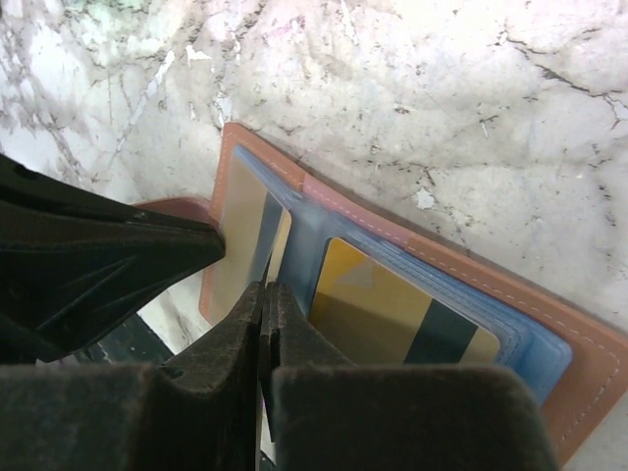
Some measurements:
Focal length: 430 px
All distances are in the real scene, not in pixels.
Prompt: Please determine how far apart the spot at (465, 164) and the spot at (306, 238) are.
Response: Somewhere around 2.3 inches.

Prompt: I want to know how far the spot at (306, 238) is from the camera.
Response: That's 5.9 inches.

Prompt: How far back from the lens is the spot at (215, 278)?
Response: The depth is 7.9 inches.

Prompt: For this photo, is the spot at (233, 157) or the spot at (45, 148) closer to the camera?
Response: The spot at (233, 157) sits closer.

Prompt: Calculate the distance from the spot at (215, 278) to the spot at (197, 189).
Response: 1.8 inches or so.

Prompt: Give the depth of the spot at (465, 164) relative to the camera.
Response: I'd estimate 4.7 inches.

